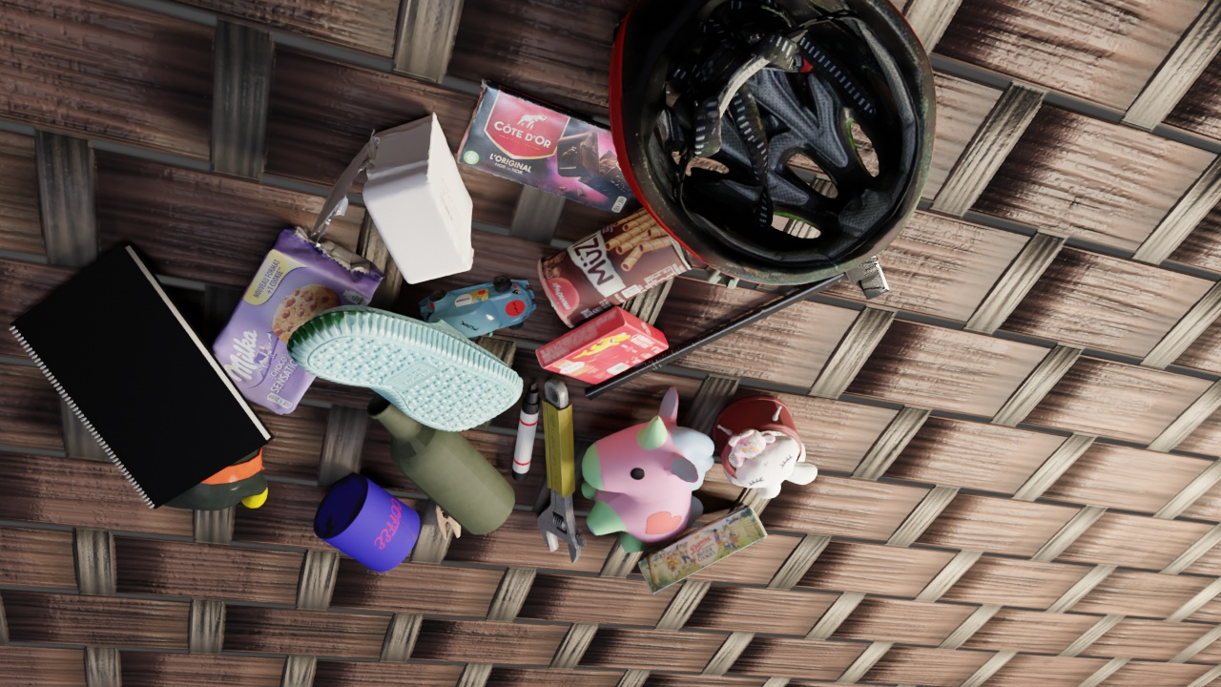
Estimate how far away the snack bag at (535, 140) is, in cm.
72.8
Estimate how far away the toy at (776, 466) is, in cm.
94.4
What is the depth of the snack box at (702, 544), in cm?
103.2
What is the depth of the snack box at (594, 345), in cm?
83.6
